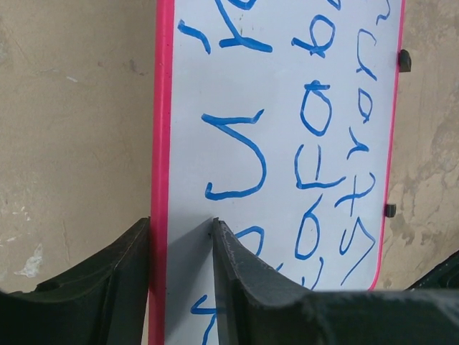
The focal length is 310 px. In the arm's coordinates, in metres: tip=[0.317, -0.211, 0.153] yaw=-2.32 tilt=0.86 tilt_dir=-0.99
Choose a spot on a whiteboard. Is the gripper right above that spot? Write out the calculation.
Whiteboard: pixel (277, 73)
Where the gripper would land: (181, 225)
Gap right in the image ~ 0.056 m
Gap up in the image ~ 0.079 m
Image right, in the arm's axes = (cos(yaw), sin(yaw)) = (cos(-2.32), sin(-2.32)) = (-0.681, -0.732)
Image up, in the arm's axes = (-sin(yaw), cos(yaw)) = (0.732, -0.681)
Move = gap right * image right + gap up * image up = 0.056 * (-0.681, -0.732) + 0.079 * (0.732, -0.681) = (0.020, -0.095) m
Target = tip + move = (0.317, -0.211) + (0.020, -0.095) = (0.337, -0.306) m
Length of the move = sqrt(0.020**2 + (-0.095)**2) = 0.097 m
Lined up (within 0.02 m)? 0.097 >= 0.02, so no
